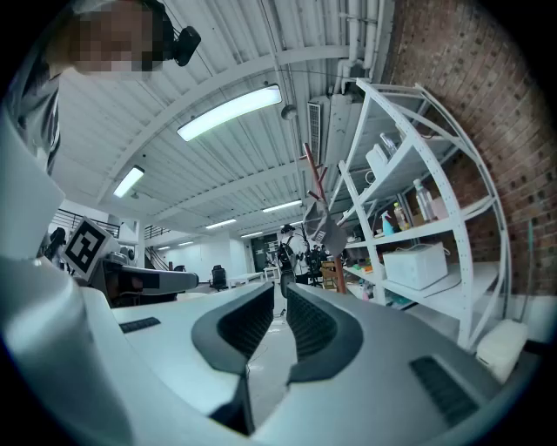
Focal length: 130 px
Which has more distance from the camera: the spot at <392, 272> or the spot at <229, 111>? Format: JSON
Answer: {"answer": "spot at <229, 111>"}
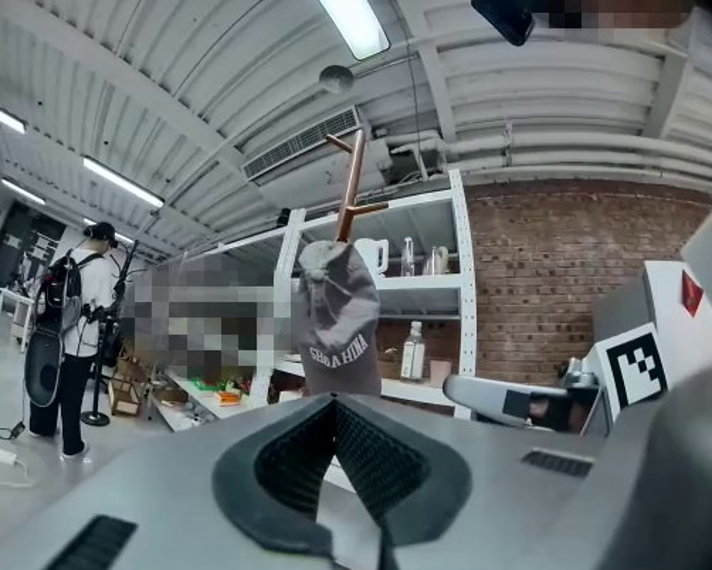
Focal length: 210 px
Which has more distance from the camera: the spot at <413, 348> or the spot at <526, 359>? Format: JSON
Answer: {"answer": "spot at <526, 359>"}
